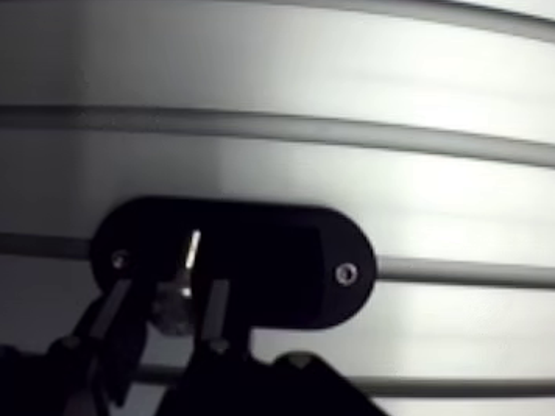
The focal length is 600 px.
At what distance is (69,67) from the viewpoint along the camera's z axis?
20.8 centimetres

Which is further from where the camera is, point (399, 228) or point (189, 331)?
point (399, 228)

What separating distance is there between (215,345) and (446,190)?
0.392 feet

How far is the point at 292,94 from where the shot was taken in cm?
21.2

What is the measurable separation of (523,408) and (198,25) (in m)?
0.207

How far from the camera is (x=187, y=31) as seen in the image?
20.7 centimetres

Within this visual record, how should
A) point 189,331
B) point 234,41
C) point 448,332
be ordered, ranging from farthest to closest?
1. point 448,332
2. point 234,41
3. point 189,331

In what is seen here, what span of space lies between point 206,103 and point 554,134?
0.134m

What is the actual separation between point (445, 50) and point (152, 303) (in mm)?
137

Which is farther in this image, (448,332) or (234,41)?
(448,332)

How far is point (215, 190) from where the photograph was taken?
0.217m

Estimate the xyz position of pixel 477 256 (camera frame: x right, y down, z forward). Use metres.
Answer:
(0.078, 0.018, 0.223)

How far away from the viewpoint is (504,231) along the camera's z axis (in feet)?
0.728

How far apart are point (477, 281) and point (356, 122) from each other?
8.0 cm

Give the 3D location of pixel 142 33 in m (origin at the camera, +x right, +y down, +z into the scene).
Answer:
(-0.049, -0.064, 0.207)

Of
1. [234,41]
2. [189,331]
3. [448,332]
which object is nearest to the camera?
[189,331]

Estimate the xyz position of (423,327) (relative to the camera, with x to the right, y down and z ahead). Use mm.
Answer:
(58, 47, 228)

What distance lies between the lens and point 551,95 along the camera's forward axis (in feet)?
0.701

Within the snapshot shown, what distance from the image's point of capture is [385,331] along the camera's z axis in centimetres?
22.8

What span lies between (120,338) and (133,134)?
8.8 cm

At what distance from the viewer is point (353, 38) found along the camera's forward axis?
209 mm

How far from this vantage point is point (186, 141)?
214 millimetres
